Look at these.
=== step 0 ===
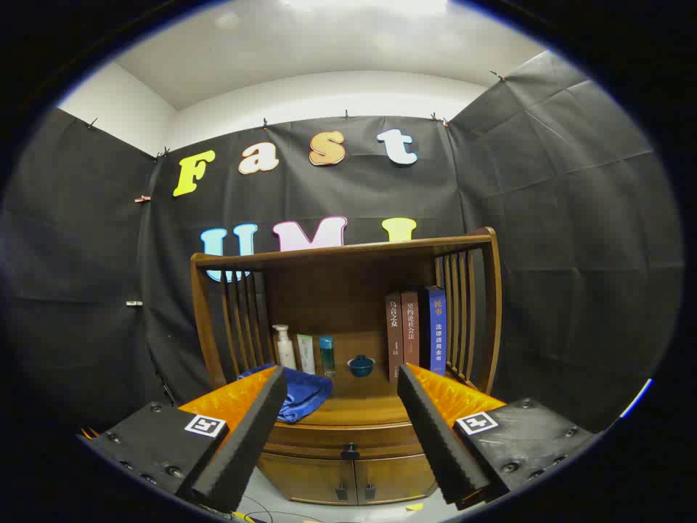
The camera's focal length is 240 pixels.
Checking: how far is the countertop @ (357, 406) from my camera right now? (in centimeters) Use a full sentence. The estimated depth of the countertop @ (357, 406) from the camera is 45.9 cm.
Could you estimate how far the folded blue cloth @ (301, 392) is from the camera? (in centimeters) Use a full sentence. The range from the camera to the folded blue cloth @ (301, 392) is 45.1 cm.
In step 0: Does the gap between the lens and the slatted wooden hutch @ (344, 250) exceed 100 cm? No
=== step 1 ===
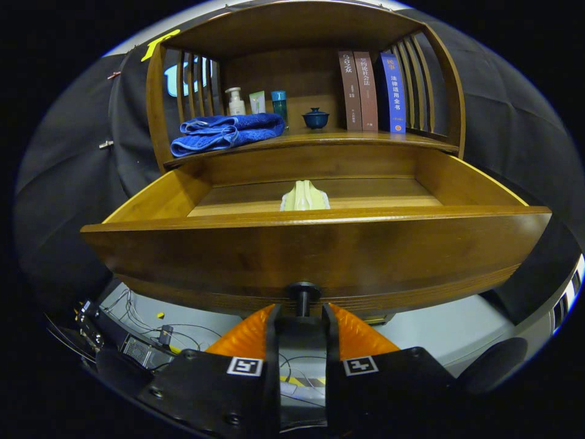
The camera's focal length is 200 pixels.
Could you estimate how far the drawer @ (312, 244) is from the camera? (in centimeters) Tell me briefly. The camera depth at the drawer @ (312, 244) is 11.7 cm.
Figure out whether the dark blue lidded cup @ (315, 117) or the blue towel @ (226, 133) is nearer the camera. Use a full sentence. Between the blue towel @ (226, 133) and the dark blue lidded cup @ (315, 117), the one that comes first in depth is the blue towel.
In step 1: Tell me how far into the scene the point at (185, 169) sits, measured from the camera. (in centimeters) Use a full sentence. The point at (185, 169) has a depth from the camera of 35.0 cm.
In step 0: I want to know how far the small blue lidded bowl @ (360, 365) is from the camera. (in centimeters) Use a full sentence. The estimated depth of the small blue lidded bowl @ (360, 365) from the camera is 62.4 cm.
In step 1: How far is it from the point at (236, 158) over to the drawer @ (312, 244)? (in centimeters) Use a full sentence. A straight line from the point at (236, 158) to the drawer @ (312, 244) would be 37.4 cm long.
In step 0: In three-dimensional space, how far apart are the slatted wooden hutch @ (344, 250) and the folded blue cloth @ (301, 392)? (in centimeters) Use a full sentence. The vector from the slatted wooden hutch @ (344, 250) to the folded blue cloth @ (301, 392) has a length of 37.4 cm.
